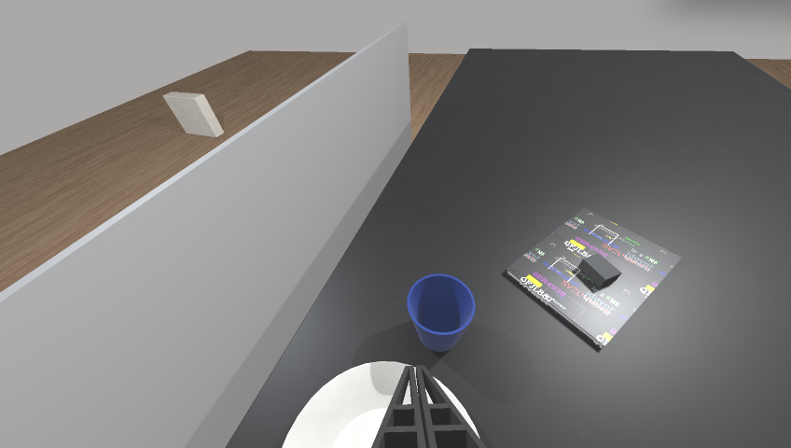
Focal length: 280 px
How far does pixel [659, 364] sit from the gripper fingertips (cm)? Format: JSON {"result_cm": 41.8}
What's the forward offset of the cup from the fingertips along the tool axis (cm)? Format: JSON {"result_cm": 28.0}
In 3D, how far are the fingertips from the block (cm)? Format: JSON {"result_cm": 42.5}
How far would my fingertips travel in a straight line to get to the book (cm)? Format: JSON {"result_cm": 40.7}
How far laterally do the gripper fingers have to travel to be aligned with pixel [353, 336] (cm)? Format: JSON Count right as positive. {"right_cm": -6.4}
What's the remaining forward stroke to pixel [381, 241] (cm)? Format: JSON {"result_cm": 41.8}
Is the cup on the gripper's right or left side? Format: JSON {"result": "right"}
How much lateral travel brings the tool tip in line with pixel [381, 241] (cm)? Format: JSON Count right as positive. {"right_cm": -2.5}
